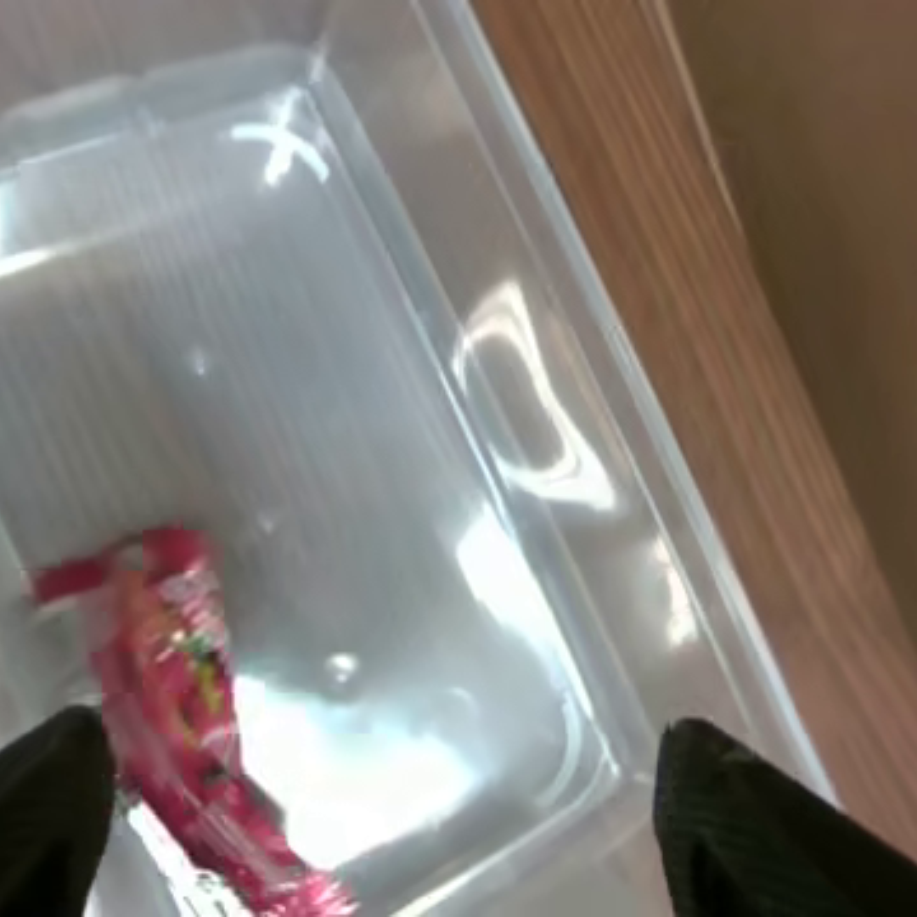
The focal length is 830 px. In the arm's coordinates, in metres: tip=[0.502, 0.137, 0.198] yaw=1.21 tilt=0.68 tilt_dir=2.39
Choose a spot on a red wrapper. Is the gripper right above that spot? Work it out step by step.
Red wrapper: at (146, 587)
Going straight down, the gripper lands at: (239, 662)
Gap right in the image ≈ -0.026 m
Gap up in the image ≈ 0.020 m
Image right, in the arm's axes = (cos(yaw), sin(yaw)) = (cos(1.21), sin(1.21)) = (0.353, 0.936)
Image up, in the arm's axes = (-sin(yaw), cos(yaw)) = (-0.936, 0.353)
Move = gap right · image right + gap up · image up = -0.026 · (0.353, 0.936) + 0.020 · (-0.936, 0.353) = (-0.028, -0.017) m
Target = tip + move = (0.502, 0.137) + (-0.028, -0.017) = (0.474, 0.120) m
Distance to move = √((-0.028)² + (-0.017)²) = 0.033 m
Lined up (within 0.02 m)? 0.033 ≥ 0.02, so no
